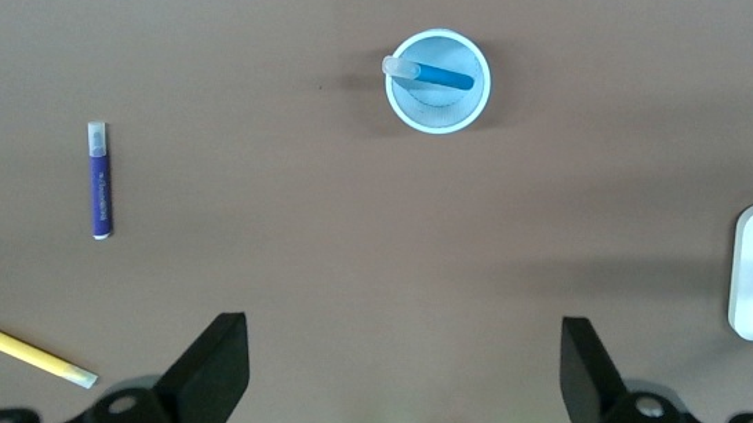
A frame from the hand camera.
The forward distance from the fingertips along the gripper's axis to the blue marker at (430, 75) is 33.0 centimetres.
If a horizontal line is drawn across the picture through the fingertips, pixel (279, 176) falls above it.
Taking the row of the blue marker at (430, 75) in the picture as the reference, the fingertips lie below it.
